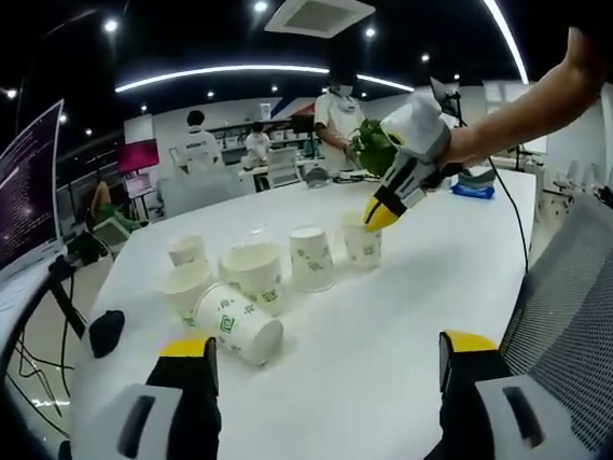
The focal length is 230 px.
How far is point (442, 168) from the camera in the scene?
26.7 centimetres

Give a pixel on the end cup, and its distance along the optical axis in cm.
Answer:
[361,241], 34.4 cm

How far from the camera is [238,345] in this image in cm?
19.7

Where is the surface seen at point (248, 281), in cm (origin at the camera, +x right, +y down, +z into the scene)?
(-6.8, 5.9, 25.4)

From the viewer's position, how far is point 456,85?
402.5cm

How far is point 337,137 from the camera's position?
158.9 centimetres

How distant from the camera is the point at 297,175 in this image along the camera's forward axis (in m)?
3.284

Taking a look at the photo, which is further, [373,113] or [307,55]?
[373,113]

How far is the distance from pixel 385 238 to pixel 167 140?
5.044m

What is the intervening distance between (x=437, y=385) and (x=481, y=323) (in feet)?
0.342

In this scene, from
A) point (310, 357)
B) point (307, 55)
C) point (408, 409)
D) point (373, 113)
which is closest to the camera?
point (408, 409)

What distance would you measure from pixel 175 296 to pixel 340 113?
1799 mm

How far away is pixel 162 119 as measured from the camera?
3733 mm

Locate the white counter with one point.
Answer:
(386,329)

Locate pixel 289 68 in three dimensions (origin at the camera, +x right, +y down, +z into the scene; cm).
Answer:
(-38.8, -298.1, 344.0)

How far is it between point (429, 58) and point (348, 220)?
4930 millimetres

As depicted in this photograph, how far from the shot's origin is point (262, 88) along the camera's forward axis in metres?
4.820

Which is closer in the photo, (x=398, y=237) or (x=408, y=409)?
(x=408, y=409)

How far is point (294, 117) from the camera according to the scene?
12.913 feet
